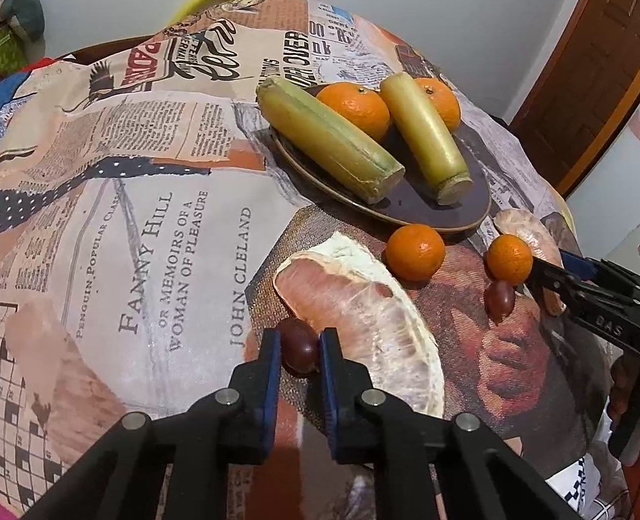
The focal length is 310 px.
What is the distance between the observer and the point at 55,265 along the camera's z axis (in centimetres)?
11.7

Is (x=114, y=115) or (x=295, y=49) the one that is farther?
(x=295, y=49)

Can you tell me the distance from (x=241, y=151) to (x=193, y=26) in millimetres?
484

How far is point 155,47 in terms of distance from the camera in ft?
0.93

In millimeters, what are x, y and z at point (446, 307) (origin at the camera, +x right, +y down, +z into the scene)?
(75, 27, 169)

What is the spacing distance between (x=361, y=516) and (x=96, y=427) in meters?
0.12

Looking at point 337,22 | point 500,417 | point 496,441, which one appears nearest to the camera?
point 496,441

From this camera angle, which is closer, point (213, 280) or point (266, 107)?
point (213, 280)

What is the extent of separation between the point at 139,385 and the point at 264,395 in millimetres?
65

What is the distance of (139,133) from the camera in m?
0.19

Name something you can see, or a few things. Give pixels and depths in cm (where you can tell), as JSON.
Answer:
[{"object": "tablecloth", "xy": [112, 198], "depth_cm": 14.4}, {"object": "dark grape", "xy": [298, 346], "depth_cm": 12.2}, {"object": "wooden door", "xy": [602, 73]}]

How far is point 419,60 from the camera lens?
0.53 metres

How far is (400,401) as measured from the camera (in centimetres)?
7.6

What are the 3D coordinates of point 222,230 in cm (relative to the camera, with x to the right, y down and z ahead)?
(-5.1, -1.6, 15.6)

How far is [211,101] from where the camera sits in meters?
0.22

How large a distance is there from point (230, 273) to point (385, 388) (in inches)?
3.48

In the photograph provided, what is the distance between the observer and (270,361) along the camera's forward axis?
0.10 m

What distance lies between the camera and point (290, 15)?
1.497ft
